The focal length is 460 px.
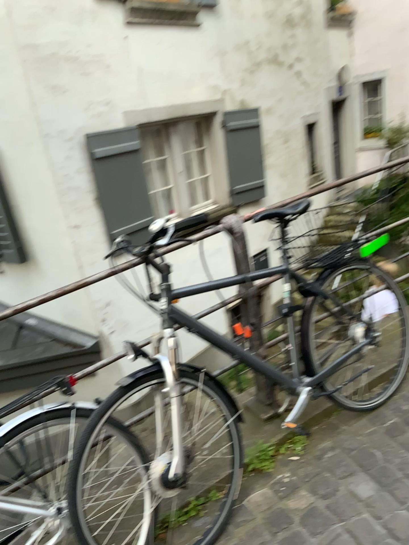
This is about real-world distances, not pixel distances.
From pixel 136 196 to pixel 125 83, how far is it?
1.12 m

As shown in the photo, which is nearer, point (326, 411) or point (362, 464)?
point (362, 464)

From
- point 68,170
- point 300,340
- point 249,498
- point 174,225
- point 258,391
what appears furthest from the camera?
point 68,170

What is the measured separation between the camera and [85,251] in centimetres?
444

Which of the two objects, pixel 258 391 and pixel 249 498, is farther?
pixel 258 391

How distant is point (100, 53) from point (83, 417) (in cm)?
381

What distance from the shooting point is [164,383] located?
157cm

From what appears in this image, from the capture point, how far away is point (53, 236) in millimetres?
4438

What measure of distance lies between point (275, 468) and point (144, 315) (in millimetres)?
2922

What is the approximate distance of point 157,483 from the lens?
1.67 meters

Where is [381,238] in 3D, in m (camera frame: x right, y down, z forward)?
(0.70, -0.13, 1.82)

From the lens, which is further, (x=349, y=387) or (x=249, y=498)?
(x=349, y=387)

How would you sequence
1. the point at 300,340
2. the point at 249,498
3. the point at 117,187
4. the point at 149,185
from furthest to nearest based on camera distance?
the point at 149,185, the point at 117,187, the point at 300,340, the point at 249,498

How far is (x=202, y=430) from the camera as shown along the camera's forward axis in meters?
2.09

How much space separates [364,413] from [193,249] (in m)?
1.10

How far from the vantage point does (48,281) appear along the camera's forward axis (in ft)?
15.5

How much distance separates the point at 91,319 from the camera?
4.62 metres

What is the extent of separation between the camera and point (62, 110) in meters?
4.07

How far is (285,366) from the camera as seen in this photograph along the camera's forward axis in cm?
206

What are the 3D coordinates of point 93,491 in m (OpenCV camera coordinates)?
(-0.42, 0.82, 1.70)

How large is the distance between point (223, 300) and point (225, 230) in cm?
29

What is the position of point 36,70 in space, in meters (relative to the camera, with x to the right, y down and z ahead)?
(-1.42, -1.69, 3.84)

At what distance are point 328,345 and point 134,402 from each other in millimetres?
966
